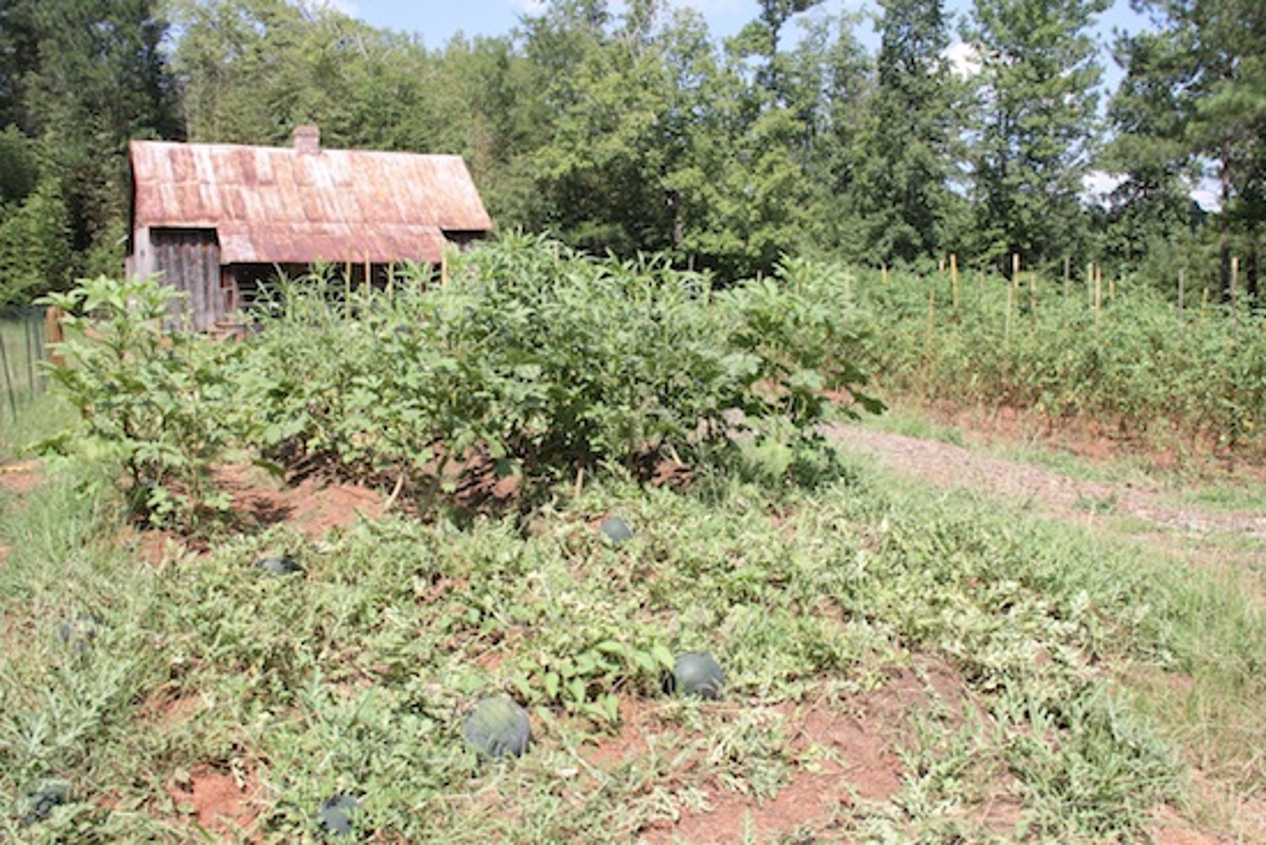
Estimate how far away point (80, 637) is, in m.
3.016
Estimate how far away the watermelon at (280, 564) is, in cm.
375.2
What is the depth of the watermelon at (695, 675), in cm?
295.9
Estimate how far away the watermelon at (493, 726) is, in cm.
265.8
